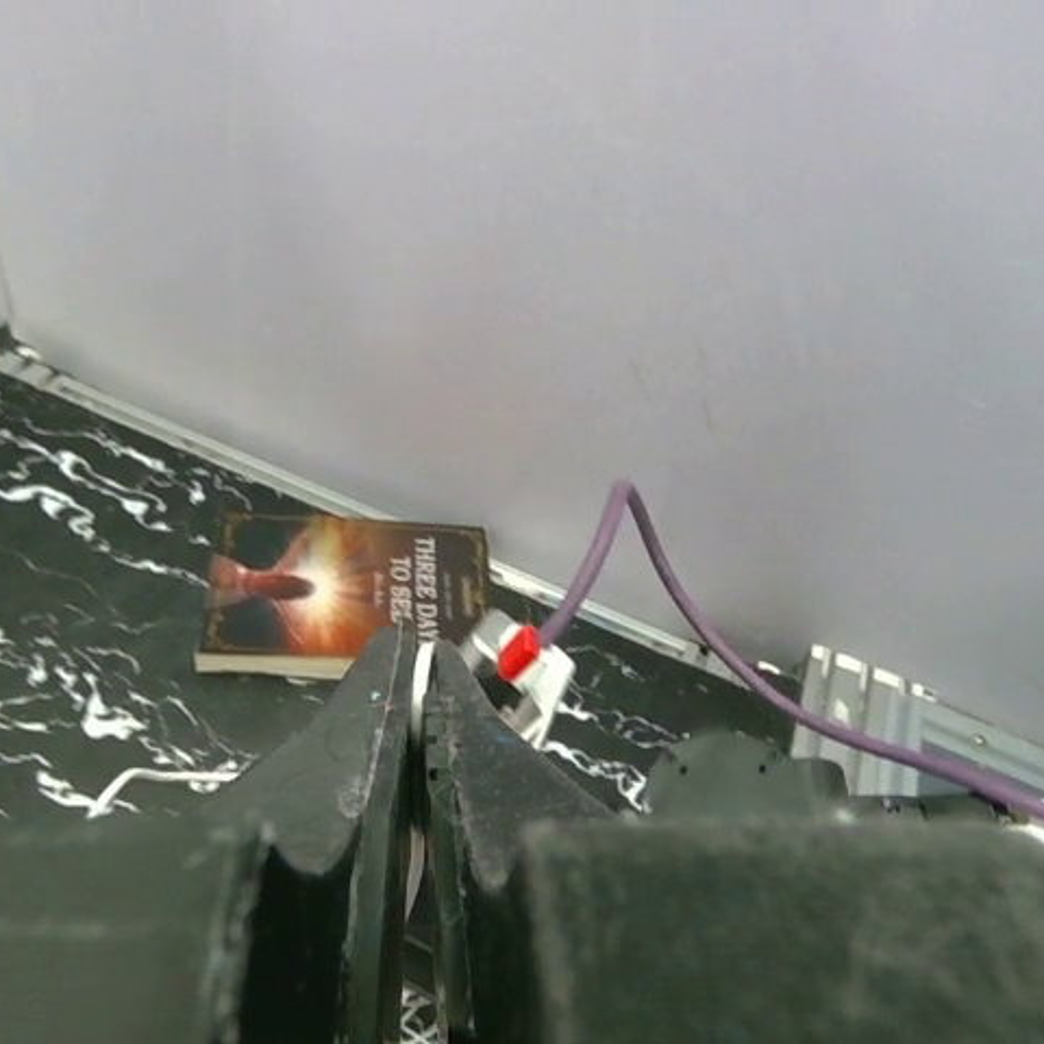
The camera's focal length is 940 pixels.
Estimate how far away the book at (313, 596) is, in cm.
68.2
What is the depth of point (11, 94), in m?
0.67
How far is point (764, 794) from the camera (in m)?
0.32
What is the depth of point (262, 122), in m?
0.60
